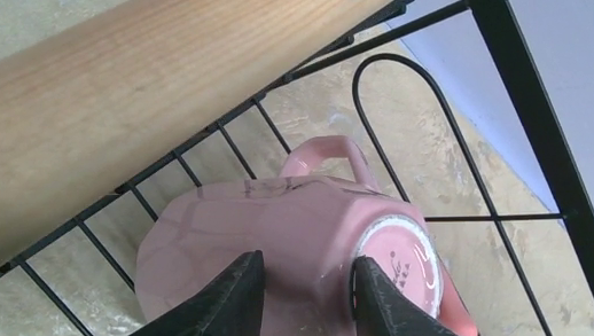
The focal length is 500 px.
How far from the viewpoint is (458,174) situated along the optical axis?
384 mm

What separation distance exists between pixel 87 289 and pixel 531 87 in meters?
0.208

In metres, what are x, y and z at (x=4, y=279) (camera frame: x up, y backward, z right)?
(-0.047, -0.214, -0.122)

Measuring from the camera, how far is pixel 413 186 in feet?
1.169

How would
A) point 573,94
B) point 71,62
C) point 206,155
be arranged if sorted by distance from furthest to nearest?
1. point 573,94
2. point 206,155
3. point 71,62

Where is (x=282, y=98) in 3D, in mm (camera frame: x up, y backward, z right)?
(42, -302, -8)

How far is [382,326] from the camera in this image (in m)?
0.091

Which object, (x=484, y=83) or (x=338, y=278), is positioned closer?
(x=338, y=278)

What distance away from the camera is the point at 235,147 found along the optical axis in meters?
0.265

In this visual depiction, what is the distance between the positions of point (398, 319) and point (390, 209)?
0.218ft

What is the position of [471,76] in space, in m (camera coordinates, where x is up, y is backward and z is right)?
(0.071, -0.377, 0.136)

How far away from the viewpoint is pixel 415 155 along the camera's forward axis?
36.0 cm

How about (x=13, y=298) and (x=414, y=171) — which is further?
(x=414, y=171)

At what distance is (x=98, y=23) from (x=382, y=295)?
0.077 metres

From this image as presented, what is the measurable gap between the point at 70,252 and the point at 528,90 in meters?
0.206

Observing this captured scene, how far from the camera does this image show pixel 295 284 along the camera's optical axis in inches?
5.64

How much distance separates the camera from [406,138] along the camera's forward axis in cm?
35.6

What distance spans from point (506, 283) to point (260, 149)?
0.845 ft

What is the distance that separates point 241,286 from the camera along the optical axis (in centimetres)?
12.0

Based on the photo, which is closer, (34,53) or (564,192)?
(34,53)

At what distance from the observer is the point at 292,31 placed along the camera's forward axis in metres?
0.070

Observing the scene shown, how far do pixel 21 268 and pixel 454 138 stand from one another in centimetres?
30.0

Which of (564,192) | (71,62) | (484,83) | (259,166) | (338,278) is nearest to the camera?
(71,62)
